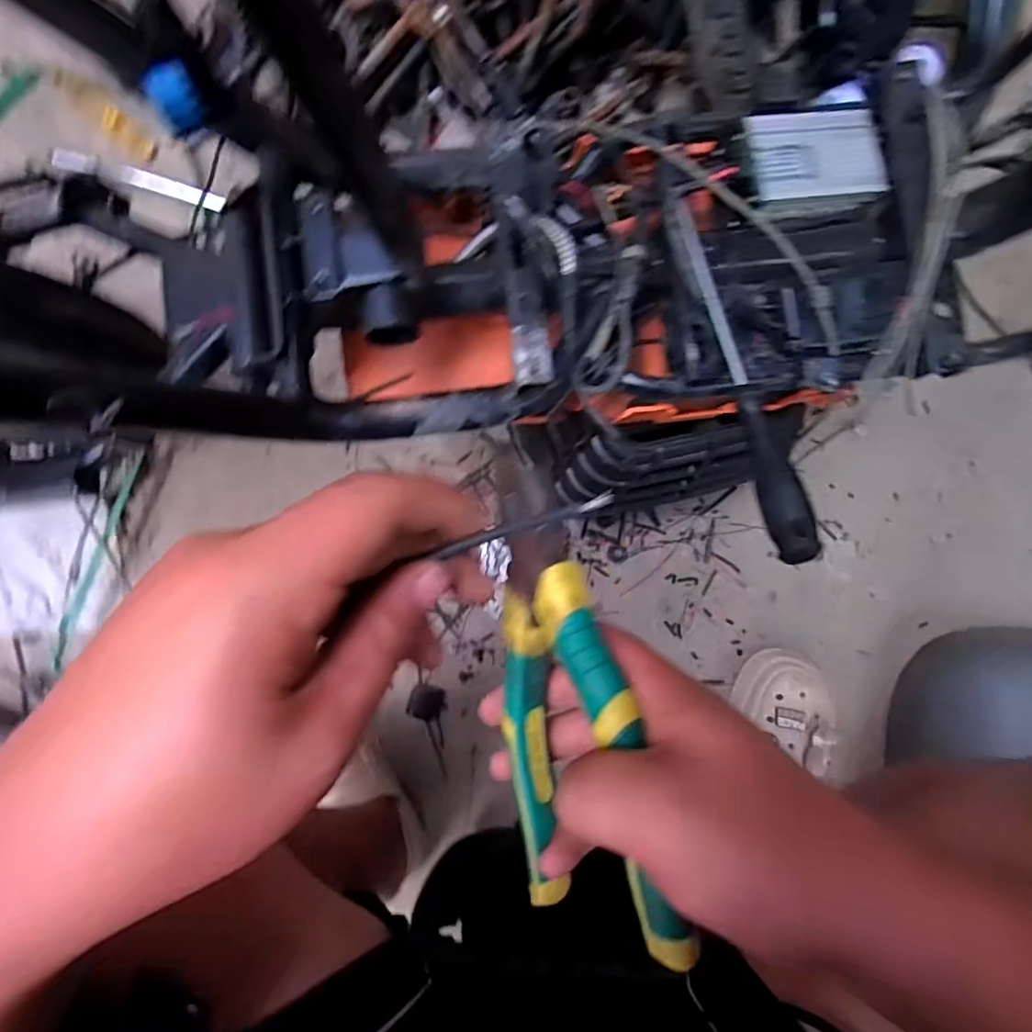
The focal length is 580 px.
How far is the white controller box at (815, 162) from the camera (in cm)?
42.5
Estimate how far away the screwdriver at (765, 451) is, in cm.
37.9
